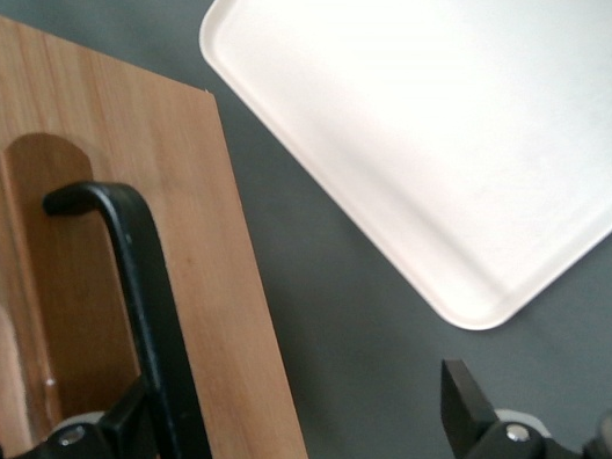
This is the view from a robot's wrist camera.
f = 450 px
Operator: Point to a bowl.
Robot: I can't tell, because I don't see any bowl.
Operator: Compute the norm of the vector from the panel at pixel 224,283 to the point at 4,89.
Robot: Around 11.7 cm.
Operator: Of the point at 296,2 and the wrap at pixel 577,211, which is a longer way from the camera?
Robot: This photo doesn't show any wrap.
